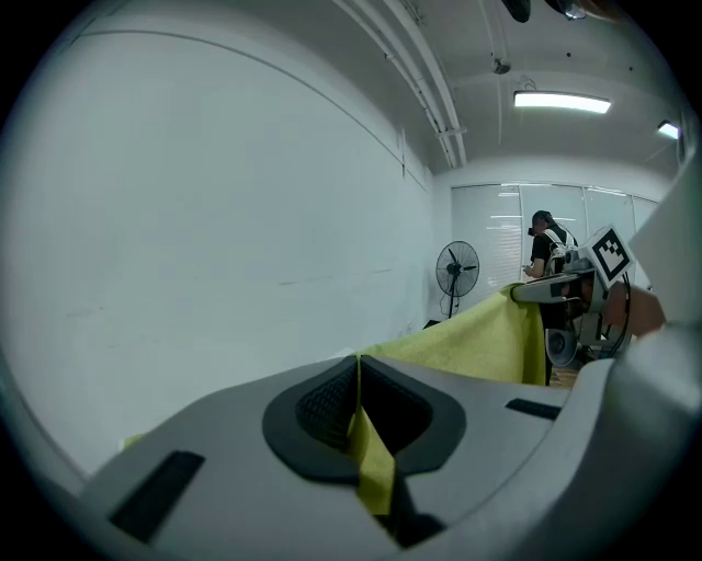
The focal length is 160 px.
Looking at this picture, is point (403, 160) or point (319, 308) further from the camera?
point (403, 160)

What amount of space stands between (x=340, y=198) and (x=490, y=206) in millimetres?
2354

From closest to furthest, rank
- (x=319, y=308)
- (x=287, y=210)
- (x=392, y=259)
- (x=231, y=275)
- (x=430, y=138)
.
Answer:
(x=231, y=275) < (x=287, y=210) < (x=319, y=308) < (x=392, y=259) < (x=430, y=138)

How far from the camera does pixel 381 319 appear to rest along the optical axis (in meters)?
1.280

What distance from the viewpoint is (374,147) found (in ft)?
3.435

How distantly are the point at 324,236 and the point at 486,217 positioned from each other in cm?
244.2

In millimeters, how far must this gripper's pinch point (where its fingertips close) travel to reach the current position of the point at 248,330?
591

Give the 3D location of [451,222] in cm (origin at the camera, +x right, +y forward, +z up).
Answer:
(148.9, 221.9, 83.6)

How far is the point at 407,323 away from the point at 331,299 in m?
1.216

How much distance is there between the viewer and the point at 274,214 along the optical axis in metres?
0.583

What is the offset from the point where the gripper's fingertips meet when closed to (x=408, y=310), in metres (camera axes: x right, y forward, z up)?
(0.602, 1.629, -0.304)

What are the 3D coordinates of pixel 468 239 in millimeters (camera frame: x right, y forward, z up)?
(1715, 2122, 574)

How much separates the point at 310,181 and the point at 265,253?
39.8 centimetres

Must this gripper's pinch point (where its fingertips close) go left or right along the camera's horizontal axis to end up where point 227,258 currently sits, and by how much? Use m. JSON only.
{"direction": "left", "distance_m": 0.421}

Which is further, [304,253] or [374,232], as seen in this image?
[374,232]

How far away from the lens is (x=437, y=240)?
2.360 meters

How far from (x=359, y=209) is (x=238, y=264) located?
74.1 cm

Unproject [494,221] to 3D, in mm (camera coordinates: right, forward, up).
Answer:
(2006, 1861, 801)

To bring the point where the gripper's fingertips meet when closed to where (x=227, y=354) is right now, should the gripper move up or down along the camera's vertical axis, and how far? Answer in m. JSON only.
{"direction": "down", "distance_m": 0.215}

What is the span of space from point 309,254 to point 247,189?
368 mm

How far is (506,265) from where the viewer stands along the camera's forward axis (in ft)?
6.008

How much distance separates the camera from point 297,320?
0.700 meters

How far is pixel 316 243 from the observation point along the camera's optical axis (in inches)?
29.69

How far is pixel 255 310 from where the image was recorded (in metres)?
0.552

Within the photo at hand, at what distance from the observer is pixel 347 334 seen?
96.7 centimetres

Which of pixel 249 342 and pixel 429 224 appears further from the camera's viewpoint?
pixel 429 224

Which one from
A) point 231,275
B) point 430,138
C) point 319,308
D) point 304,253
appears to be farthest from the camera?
point 430,138
